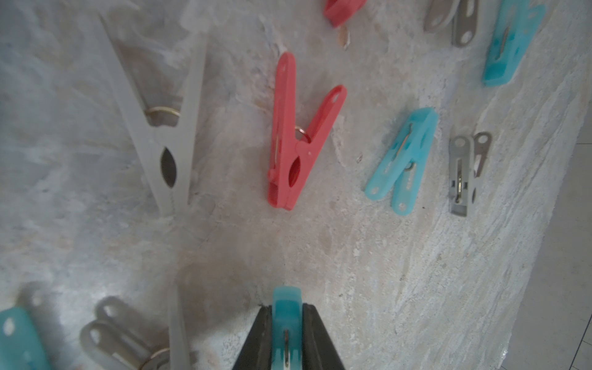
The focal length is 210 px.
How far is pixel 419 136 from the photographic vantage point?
0.111m

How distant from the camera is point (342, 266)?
0.409ft

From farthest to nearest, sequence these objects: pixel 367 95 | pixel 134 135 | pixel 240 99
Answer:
pixel 367 95
pixel 240 99
pixel 134 135

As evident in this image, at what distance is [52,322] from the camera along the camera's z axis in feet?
0.237

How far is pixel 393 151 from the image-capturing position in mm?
116

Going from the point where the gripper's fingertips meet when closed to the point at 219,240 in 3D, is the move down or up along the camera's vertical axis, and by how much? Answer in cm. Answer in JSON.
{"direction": "up", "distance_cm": 3.3}

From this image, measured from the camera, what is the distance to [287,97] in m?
0.078

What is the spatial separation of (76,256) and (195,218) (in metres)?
0.039

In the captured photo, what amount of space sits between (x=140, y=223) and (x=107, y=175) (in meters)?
0.018

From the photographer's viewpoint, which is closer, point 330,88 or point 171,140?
point 171,140

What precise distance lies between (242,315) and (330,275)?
5.2cm

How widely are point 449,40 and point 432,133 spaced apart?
0.057 meters

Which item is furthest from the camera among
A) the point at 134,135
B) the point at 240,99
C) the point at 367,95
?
the point at 367,95

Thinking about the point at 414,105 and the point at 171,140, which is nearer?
the point at 171,140

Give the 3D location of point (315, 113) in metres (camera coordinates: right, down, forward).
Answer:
(0.013, -0.036, 0.097)

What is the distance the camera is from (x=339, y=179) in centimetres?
11.1

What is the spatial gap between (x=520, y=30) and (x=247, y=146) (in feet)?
0.603

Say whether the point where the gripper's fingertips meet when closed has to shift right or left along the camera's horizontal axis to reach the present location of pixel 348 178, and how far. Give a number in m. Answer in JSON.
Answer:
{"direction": "right", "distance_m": 0.033}

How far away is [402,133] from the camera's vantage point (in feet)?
0.388

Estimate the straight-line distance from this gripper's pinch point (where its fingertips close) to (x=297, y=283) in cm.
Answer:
1.9

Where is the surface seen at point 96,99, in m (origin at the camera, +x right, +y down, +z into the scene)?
(-0.060, -0.028, 0.065)

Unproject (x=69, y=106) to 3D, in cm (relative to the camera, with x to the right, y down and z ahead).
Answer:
(-6.6, -2.6, 6.3)

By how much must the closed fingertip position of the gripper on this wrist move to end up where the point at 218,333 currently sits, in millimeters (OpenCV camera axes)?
(-34, 11, 4)

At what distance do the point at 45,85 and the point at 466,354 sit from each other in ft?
1.236

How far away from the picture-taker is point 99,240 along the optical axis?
73 mm

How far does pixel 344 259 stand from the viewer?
12.4 cm

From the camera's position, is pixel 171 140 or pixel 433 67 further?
pixel 433 67
